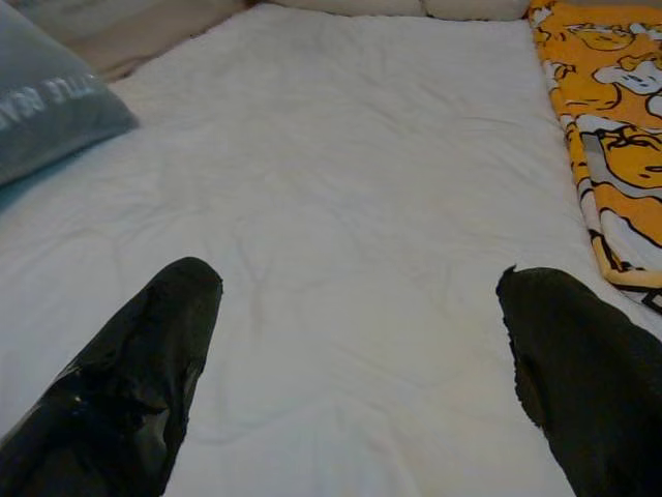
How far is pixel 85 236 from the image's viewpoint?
404 mm

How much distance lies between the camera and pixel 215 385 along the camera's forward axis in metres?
0.298

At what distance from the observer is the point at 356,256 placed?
1.295ft

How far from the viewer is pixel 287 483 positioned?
25.9 cm

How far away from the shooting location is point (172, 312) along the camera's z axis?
7.6 centimetres

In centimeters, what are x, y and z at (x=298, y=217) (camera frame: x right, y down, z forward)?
(-3.0, -3.2, 43.5)

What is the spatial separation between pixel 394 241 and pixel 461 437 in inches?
7.44

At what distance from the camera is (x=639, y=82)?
66.6 centimetres

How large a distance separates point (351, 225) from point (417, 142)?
197 mm

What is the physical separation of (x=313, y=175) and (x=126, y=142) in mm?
251

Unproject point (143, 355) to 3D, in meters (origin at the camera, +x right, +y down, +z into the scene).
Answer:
(-0.028, 0.016, 0.065)

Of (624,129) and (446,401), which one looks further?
(624,129)

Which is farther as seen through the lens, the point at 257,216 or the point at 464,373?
the point at 257,216

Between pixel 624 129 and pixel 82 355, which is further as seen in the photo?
pixel 624 129

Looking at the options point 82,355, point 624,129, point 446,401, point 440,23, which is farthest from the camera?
point 440,23

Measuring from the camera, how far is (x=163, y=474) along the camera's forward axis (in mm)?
67

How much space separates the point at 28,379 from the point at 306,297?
20.9 cm

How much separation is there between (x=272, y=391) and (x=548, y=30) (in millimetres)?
922

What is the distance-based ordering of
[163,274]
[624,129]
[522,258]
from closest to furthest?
[163,274]
[522,258]
[624,129]

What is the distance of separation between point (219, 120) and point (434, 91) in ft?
1.124

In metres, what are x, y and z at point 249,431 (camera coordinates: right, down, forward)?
(-0.051, 0.120, 0.278)

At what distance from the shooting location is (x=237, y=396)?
29.3 centimetres

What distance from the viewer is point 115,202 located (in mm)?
446
